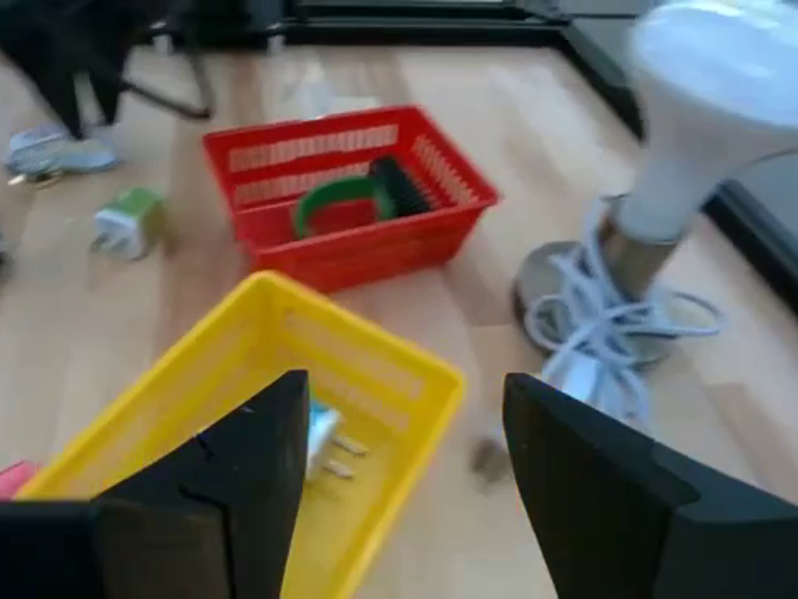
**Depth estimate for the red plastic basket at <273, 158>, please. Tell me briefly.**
Estimated at 35.5 cm.

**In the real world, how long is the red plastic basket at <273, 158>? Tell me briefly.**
I'd say 16.7 cm.

